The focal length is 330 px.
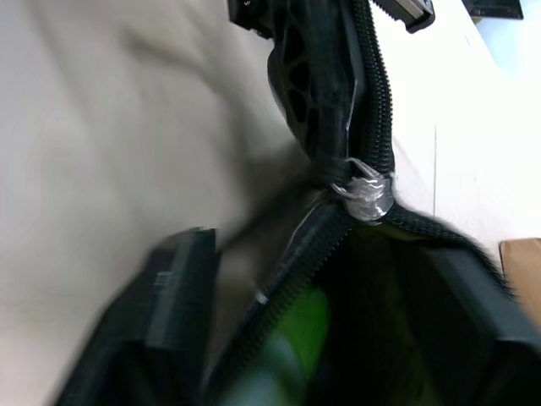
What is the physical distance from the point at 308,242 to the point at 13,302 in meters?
0.10

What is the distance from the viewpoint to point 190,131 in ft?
0.54

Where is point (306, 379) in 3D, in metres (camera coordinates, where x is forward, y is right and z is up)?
(0.103, 0.012, -0.054)

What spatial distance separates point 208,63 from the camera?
182 mm

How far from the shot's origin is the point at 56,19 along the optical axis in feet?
0.45

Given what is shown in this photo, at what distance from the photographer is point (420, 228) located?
0.252 ft

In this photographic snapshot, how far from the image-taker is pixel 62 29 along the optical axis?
0.14 metres

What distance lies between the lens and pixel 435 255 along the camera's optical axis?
2.81 inches

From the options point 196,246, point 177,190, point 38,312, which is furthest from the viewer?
point 177,190

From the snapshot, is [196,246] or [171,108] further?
[171,108]

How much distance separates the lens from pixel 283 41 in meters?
0.10

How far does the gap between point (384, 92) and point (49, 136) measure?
117mm

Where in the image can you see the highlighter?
(292, 333)

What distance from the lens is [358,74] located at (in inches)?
3.48

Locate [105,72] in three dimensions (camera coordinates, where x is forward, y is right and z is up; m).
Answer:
(0.143, -0.070, 0.057)
